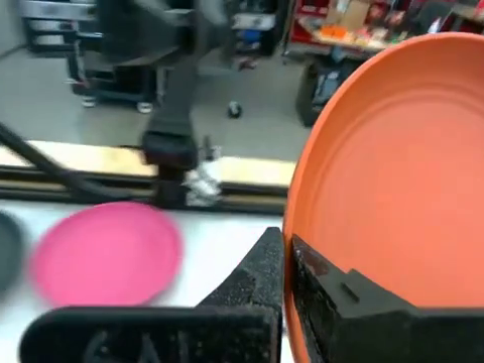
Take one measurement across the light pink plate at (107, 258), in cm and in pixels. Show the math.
True size: about 18.6 cm
Edges: (33, 254), (180, 252)
Size in pixels = sqrt((180 - 33)^2 + (254 - 252)^2) = 147 px
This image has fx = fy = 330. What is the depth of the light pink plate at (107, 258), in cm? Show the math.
Distance from the camera = focal length * true size / size in pixels = 330 * 18.6 / 147 = 41.8 cm
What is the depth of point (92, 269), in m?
0.431
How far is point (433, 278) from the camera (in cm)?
14.6
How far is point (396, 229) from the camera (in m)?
0.146
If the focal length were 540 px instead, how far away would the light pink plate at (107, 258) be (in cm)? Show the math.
Distance from the camera = focal length * true size / size in pixels = 540 * 18.6 / 147 = 68.3 cm
